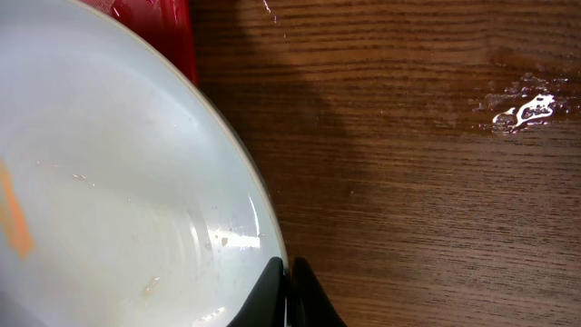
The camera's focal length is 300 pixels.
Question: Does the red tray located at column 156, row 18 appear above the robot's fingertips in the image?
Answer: yes

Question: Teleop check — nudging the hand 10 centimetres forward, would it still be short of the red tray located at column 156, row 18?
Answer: no

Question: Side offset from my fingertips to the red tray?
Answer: left by 4.7 centimetres

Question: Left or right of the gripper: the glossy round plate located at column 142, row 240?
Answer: left

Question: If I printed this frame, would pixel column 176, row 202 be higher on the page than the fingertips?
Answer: yes

